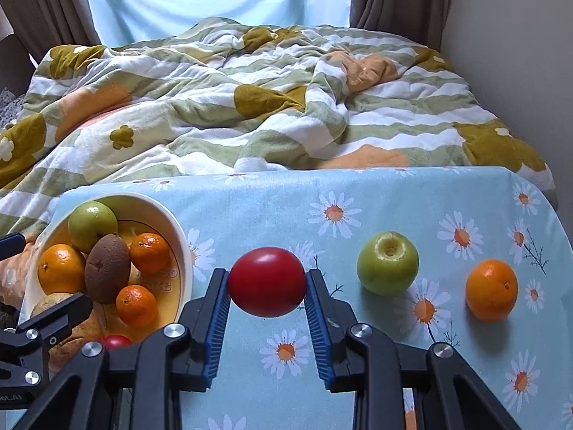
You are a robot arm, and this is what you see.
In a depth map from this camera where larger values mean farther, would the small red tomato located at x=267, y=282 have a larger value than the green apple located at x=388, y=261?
no
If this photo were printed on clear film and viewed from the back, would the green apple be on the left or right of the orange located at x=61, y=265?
left
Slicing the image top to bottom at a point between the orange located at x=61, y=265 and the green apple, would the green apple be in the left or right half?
right
